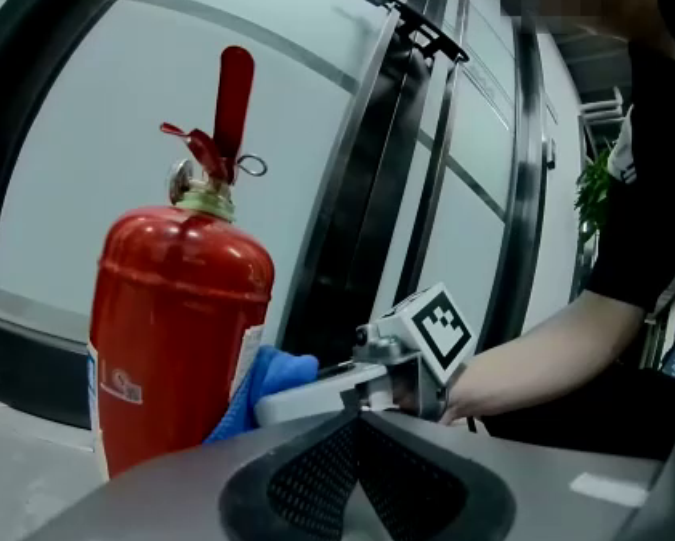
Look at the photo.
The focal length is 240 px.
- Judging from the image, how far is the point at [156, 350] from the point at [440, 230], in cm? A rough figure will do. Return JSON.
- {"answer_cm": 72}
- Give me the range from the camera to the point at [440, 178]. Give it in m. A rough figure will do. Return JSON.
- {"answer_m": 0.56}
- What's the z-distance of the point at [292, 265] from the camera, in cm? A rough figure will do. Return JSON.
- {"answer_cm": 47}
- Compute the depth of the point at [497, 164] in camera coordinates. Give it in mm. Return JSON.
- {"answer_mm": 860}
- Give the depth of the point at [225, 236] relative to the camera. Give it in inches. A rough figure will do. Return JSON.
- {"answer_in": 6}
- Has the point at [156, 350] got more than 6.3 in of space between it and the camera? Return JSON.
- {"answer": false}
